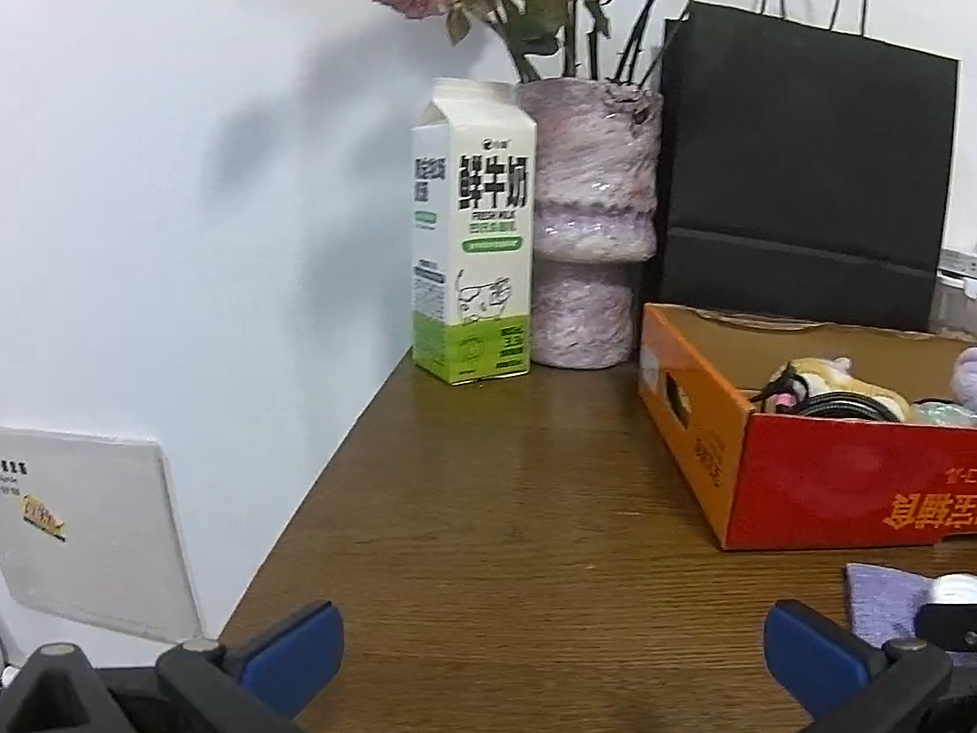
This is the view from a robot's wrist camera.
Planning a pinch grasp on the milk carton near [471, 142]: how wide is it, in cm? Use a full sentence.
The physical width of the milk carton near [471, 142] comes out to 9.2 centimetres.

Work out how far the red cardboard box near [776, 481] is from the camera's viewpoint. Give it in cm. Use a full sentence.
The red cardboard box near [776, 481] lies at roughly 29.2 centimetres from the camera.

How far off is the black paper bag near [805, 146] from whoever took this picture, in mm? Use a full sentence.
The black paper bag near [805, 146] has a depth from the camera of 485 millimetres.

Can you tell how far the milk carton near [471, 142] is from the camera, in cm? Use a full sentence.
The camera sees the milk carton near [471, 142] at a depth of 43.6 centimetres.

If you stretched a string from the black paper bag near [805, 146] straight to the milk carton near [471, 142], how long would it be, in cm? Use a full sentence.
The black paper bag near [805, 146] and the milk carton near [471, 142] are 27.6 centimetres apart.

